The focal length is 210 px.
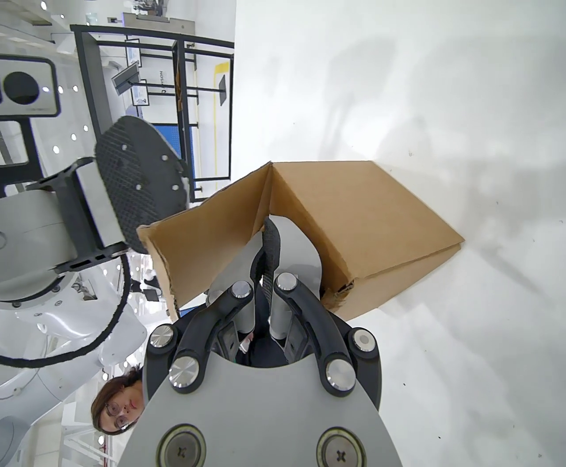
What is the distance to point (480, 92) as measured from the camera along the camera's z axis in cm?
8.4

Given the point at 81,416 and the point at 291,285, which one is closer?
the point at 291,285

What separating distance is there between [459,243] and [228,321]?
0.117 meters

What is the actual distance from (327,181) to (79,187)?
121 mm

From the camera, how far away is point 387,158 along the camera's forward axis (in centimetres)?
13.4

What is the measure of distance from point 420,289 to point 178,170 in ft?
0.494

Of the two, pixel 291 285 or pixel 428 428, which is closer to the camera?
pixel 291 285

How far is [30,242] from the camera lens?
9.1 cm

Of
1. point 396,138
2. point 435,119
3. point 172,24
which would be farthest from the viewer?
point 172,24

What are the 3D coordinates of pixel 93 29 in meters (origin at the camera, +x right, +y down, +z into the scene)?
(-0.683, -0.790, 0.745)

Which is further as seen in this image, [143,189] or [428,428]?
[428,428]

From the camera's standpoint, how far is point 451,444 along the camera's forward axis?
0.116 m

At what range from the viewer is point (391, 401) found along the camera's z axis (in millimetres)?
157

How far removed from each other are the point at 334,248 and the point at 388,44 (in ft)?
0.439

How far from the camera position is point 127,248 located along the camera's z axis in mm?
102

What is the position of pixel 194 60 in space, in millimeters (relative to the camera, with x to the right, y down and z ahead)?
(-1118, -2528, 3020)

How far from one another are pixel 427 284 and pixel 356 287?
0.072 meters

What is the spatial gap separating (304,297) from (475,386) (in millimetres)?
120

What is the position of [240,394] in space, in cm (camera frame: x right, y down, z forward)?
(-0.7, 4.2, 5.3)

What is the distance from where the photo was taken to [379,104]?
0.132 metres

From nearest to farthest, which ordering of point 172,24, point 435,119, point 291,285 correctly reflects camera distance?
1. point 291,285
2. point 435,119
3. point 172,24

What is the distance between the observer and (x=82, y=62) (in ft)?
2.548

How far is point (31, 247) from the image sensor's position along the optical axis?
9.2cm
